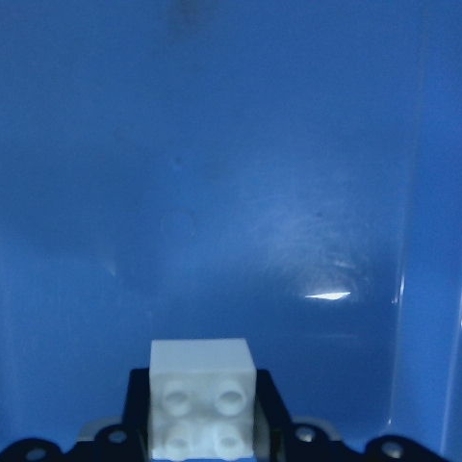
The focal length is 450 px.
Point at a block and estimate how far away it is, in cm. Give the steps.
Pixel: (201, 379)
Edge pixels: (151, 399), (253, 399)
Size in the image = 253 - 151 = 102 px
Actual size ≈ 3.2 cm
Distance from the camera = focal length * actual size / size in the image = 450 * 3.2 / 102 = 14.1 cm
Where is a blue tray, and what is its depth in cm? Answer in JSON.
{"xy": [96, 178], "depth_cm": 19.9}
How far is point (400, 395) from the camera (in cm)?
22.2
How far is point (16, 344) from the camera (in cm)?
21.4
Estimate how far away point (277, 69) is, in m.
0.191
